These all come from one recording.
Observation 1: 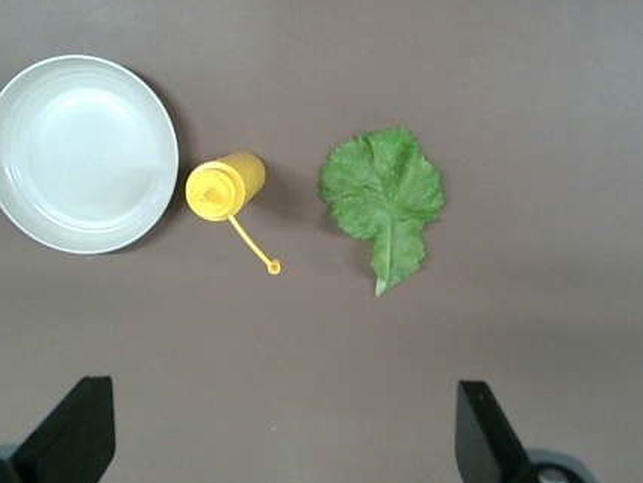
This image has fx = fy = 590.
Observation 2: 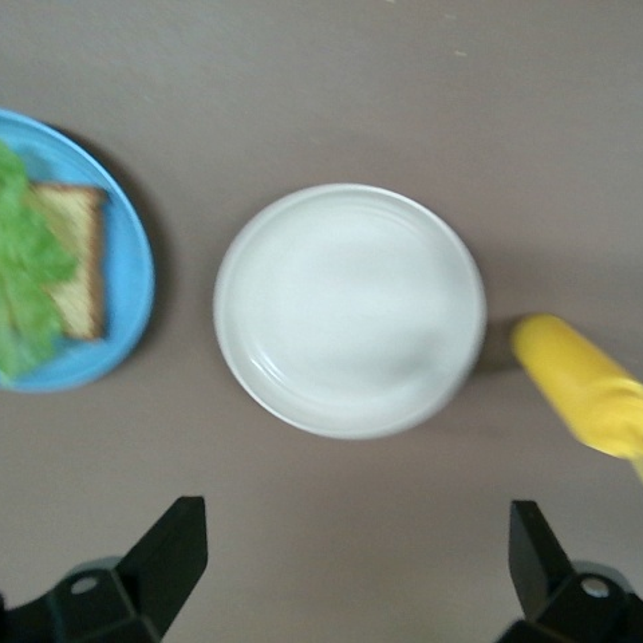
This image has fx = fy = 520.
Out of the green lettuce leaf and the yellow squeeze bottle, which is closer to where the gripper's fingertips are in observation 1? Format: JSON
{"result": "yellow squeeze bottle"}
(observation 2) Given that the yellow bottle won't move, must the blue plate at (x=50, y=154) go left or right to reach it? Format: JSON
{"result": "right"}
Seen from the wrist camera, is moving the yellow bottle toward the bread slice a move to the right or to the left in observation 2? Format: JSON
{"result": "left"}
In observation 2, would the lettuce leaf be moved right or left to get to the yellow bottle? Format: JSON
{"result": "right"}
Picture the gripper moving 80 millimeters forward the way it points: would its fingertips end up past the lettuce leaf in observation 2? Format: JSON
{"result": false}
